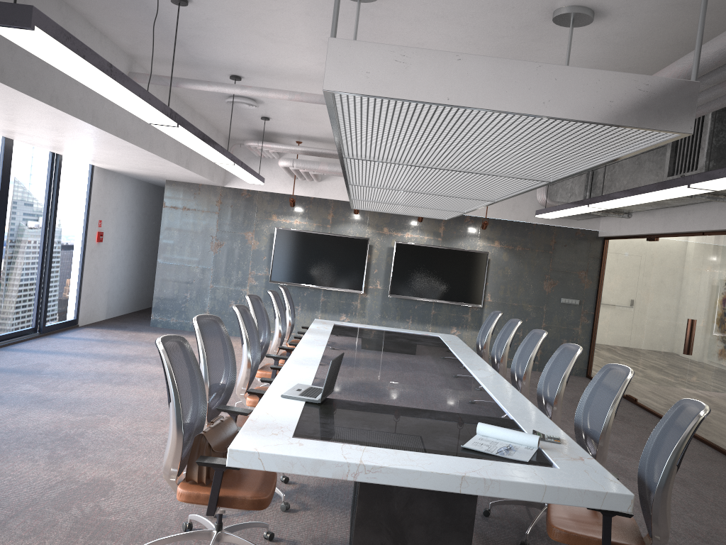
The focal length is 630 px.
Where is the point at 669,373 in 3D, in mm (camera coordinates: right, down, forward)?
(3976, 1310, 8152)

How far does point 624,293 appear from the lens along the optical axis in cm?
981

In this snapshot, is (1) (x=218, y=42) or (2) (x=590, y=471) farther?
(1) (x=218, y=42)

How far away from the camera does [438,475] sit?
9.55 feet

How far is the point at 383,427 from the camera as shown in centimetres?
357

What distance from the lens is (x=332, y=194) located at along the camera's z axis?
10795mm

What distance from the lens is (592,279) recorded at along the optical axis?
427 inches

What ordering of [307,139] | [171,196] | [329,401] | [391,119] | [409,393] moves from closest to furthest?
[391,119]
[329,401]
[409,393]
[307,139]
[171,196]

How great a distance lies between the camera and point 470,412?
416cm

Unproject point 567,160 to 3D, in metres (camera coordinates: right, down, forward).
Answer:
(1.06, -0.58, 3.26)

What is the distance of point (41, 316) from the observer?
8872 mm

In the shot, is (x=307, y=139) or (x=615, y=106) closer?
(x=615, y=106)

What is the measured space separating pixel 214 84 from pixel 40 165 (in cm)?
372

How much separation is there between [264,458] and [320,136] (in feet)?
23.4

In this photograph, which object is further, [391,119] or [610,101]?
[391,119]

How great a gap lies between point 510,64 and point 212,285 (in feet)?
30.0

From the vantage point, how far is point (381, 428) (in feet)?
11.6

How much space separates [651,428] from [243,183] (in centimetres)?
724

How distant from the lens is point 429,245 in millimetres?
10696

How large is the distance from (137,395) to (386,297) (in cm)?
528

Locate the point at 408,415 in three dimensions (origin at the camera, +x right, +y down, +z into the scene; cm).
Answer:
(28, 89, 390)

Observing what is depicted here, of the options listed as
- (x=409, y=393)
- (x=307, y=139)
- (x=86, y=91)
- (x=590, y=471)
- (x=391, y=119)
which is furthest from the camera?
(x=307, y=139)

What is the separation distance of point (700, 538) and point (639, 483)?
1.50 m
